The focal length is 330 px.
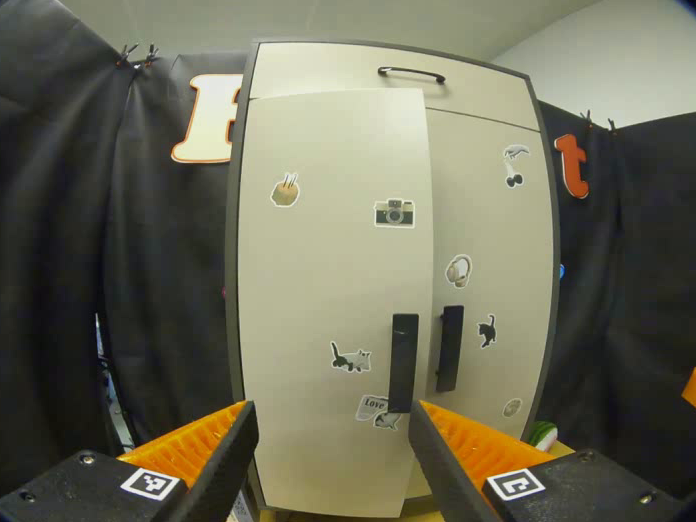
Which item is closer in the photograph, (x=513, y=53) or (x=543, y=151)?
(x=543, y=151)

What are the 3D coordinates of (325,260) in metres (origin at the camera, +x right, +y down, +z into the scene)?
(-0.027, -0.001, 0.379)

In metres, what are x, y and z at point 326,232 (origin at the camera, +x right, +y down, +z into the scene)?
(-0.025, -0.039, 0.377)

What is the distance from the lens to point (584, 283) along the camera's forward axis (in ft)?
2.654

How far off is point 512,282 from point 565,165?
2.189 feet

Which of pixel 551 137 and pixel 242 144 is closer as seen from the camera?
pixel 242 144

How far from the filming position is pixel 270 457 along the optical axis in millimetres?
384

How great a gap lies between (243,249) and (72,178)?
0.504 metres

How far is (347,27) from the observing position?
1508 millimetres

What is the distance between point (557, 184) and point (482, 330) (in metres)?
0.681

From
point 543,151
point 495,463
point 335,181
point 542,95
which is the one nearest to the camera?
point 495,463

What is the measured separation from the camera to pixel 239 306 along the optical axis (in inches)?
15.14

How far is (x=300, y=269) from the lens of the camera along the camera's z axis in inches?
15.09

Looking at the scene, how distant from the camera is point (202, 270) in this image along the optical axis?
0.701 metres

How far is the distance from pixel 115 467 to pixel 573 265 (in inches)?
42.19

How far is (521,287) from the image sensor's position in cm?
44.5

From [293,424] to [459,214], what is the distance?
1.332 ft

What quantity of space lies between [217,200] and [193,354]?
0.437 meters

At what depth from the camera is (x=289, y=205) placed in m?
0.381

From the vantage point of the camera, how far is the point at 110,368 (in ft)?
2.011

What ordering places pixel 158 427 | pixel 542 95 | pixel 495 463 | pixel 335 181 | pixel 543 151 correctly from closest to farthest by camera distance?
pixel 495 463 → pixel 335 181 → pixel 543 151 → pixel 158 427 → pixel 542 95

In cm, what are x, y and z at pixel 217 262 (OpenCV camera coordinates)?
(-30.6, 0.3, 70.6)

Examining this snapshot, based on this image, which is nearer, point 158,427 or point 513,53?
point 158,427
